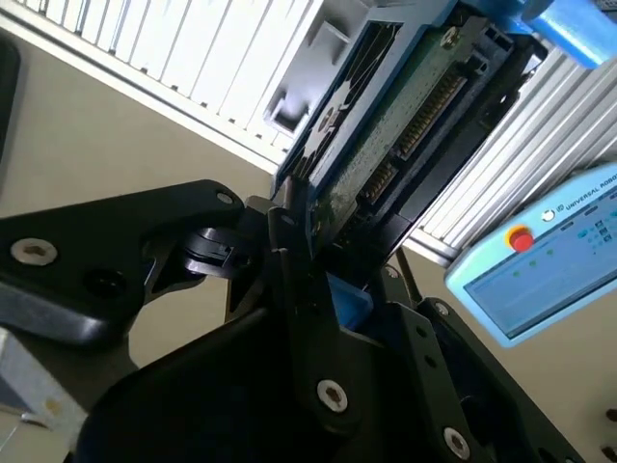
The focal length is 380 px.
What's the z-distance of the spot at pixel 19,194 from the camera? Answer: 1.484 m
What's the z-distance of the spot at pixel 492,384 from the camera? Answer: 0.095 m
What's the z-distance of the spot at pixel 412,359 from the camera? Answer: 0.086 m
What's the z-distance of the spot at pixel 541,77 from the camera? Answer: 0.467 m
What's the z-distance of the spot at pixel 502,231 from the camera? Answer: 0.538 m
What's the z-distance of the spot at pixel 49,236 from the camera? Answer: 0.071 m
